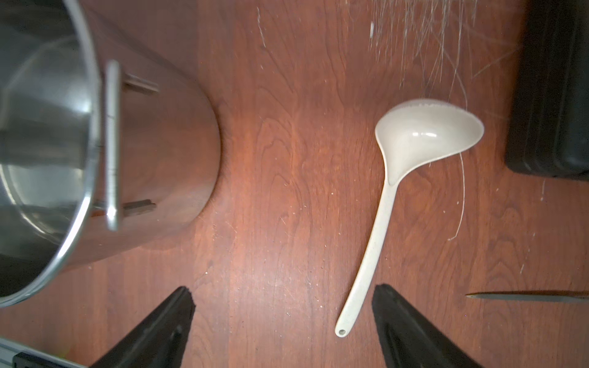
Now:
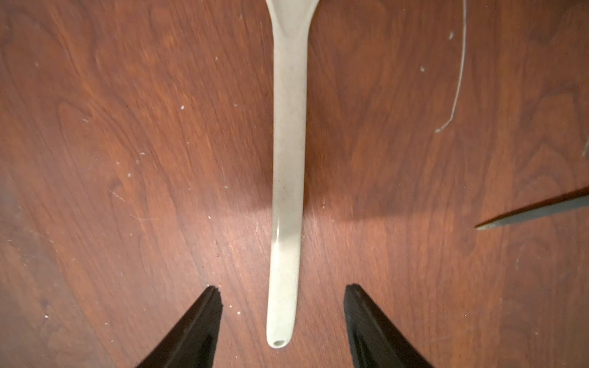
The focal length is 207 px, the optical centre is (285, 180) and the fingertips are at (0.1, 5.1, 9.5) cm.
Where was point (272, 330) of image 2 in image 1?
[342, 320]
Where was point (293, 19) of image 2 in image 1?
[393, 179]
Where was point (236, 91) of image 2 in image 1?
[359, 195]
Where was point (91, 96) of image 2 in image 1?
[293, 177]
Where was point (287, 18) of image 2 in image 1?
[391, 178]
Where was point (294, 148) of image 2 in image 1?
[382, 227]
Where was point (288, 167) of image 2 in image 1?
[378, 234]
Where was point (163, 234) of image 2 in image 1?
[297, 247]
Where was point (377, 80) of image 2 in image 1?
[423, 209]
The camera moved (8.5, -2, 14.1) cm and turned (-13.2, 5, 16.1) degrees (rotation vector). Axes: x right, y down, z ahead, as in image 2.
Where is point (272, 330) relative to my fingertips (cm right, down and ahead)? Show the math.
Same point in image 1: (342, 320)
Lens distortion: small
Corrected for the turn = (342, 320) rotated by (13.2, -5, -16.1) degrees = (344, 242)
Shift in y = 242 - 330 = -88 px
Pixels from centre = 242 - 180 = 62 px
Depth = (focal length * move down - pixels from centre * move ahead) / shift = (207 * (-2) - 62 * 14.1) / (-88) = (-414 - 874.2) / (-88) = -1288.2 / (-88) = 14.6 cm
Right of the camera: about -0.9 cm
Down from the camera: about 9.8 cm
Offset = (right, down, depth) - fingertips = (-0.9, 9.8, 14.6) - (0.1, 5.1, 9.5) = (-1.0, 4.7, 5.1) cm
Between the fingers? no
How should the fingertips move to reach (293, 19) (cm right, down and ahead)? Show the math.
Same point in image 1: (393, 179)
Lens distortion: small, but non-square pixels can throw off triangulation
Depth by eye: about 9.1 cm
Right of the camera: about 0.4 cm
Down from the camera: about -6.7 cm
Offset = (right, down, depth) - fingertips = (0.4, -6.7, 9.1) - (0.1, 5.1, 9.5) = (0.3, -11.8, -0.4) cm
Between the fingers? no
